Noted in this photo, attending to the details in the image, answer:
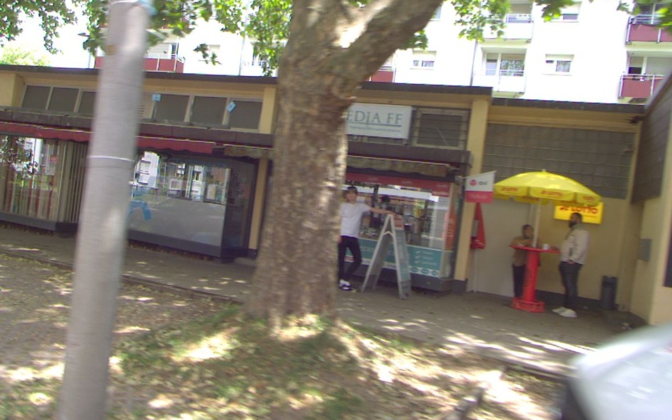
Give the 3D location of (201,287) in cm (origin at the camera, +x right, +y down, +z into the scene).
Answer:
(-210, 116, 853)

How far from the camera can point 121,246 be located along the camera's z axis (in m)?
2.92

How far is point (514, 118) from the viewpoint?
11.9 m

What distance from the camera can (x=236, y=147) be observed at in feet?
34.4

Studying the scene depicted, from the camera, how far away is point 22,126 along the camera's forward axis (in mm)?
11904

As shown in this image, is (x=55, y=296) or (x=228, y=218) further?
(x=228, y=218)

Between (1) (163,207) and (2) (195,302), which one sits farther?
(1) (163,207)

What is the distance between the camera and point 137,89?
2.94 metres

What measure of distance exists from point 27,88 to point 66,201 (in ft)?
12.6

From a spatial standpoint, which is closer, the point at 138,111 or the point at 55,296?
the point at 138,111

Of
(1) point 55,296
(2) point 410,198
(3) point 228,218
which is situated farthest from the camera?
(2) point 410,198

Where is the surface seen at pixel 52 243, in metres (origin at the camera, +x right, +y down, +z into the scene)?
(-6.40, 0.74, 12.05)

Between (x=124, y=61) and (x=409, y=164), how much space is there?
7102 millimetres

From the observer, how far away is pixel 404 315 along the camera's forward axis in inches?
326

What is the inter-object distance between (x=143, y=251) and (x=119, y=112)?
34.0ft

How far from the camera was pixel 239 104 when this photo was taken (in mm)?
13075

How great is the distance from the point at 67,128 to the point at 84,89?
6.43ft

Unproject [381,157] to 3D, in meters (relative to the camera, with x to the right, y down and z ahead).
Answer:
(0.85, -0.96, 10.76)

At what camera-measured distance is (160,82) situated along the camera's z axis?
13.2 meters

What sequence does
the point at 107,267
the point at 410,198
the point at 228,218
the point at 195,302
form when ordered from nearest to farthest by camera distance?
the point at 107,267 → the point at 195,302 → the point at 228,218 → the point at 410,198

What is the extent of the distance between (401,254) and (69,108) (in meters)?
9.84

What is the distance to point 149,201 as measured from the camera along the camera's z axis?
1250 centimetres

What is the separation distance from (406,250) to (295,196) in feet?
18.0
